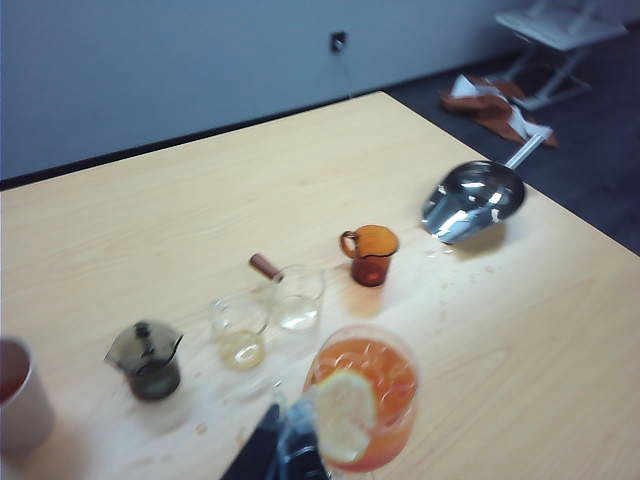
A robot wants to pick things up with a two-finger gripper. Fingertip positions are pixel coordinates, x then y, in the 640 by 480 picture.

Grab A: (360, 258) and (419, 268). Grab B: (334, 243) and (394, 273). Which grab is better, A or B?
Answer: B

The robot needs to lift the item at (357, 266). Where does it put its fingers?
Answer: [[336, 252], [403, 263]]

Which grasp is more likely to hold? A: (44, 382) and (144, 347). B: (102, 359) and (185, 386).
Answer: B

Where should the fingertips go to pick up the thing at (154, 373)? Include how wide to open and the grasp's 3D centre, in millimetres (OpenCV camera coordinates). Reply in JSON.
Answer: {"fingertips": [[101, 380], [195, 346]], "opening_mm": 90, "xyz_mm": [-177, 122, 455]}

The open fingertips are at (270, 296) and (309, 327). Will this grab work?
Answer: No

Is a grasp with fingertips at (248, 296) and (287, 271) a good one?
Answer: Yes

